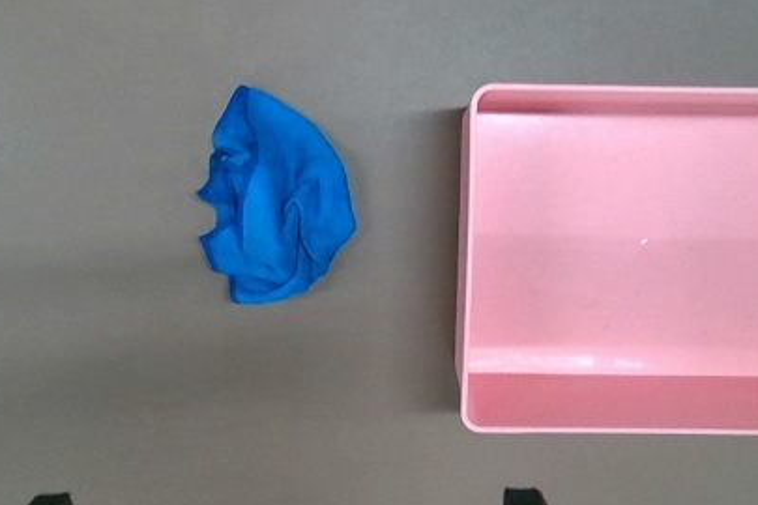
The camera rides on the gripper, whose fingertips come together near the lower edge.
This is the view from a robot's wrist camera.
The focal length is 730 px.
**Question:** How far forward of the tool tip is the cloth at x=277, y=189, along the tool axis? Report lengths in m. No need to be exact.
**Answer:** 0.41

**Question:** The cloth is the target. How far do I shift sideways and vertically to align? Report lengths in m. No need to be exact.
**Answer:** 0.03 left, 0.05 up

